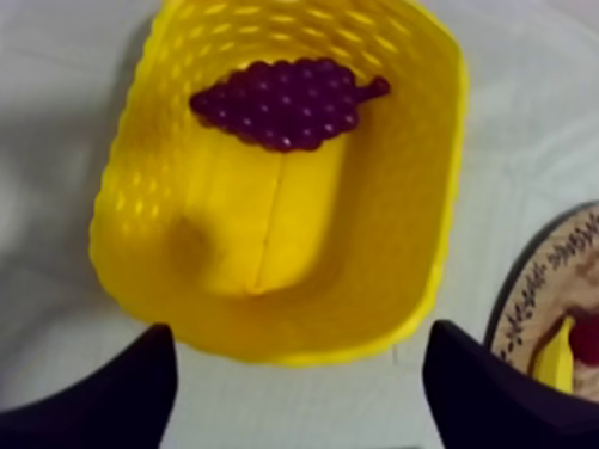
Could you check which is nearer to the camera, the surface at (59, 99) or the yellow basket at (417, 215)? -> The yellow basket at (417, 215) is closer.
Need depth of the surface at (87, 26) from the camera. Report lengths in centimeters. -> Approximately 34 centimeters.
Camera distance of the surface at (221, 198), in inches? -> About 14 inches from the camera.
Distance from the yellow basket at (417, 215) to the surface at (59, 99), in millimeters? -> approx 291 millimeters
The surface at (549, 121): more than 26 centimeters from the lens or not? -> Yes.
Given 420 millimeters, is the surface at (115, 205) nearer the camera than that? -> Yes.
